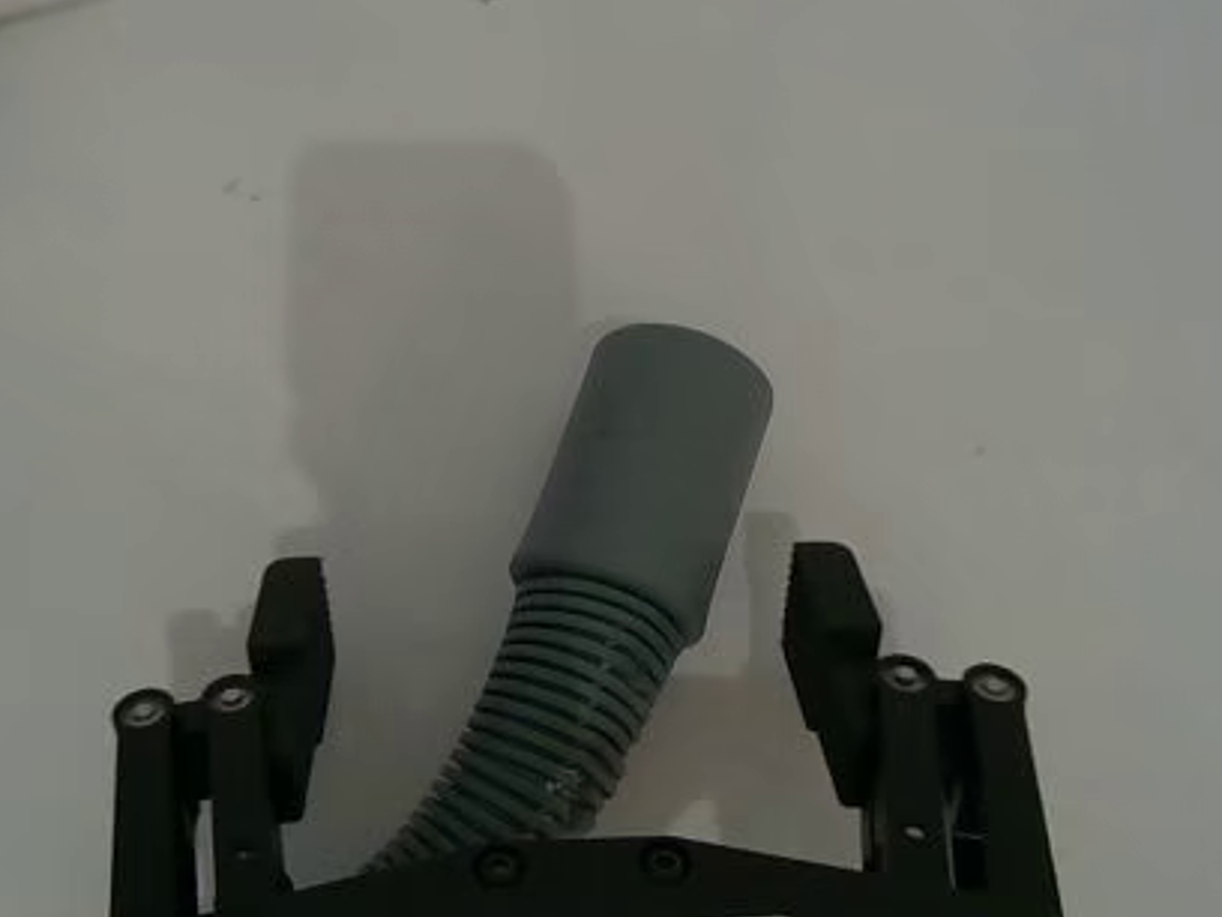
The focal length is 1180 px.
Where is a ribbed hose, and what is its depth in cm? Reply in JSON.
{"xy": [585, 657], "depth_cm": 15.6}
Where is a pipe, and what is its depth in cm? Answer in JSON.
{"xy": [624, 540], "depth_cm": 15.3}
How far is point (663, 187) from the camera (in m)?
0.20
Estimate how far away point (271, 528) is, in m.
0.18
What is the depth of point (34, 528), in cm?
18.7
